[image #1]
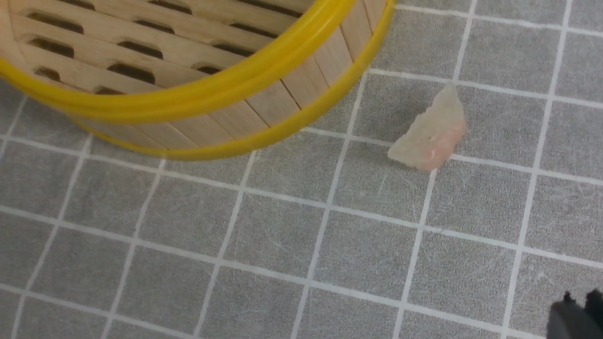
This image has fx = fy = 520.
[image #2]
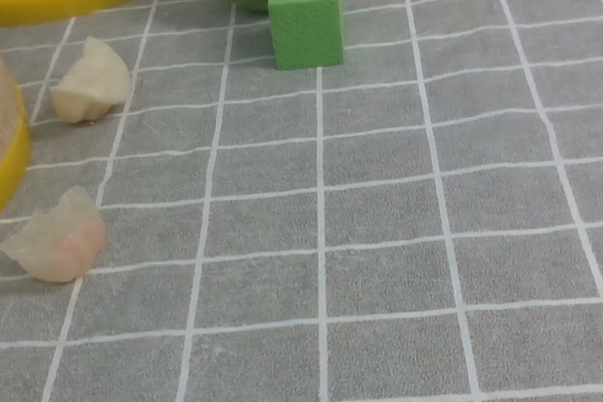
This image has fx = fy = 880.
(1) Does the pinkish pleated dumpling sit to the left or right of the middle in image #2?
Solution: Left
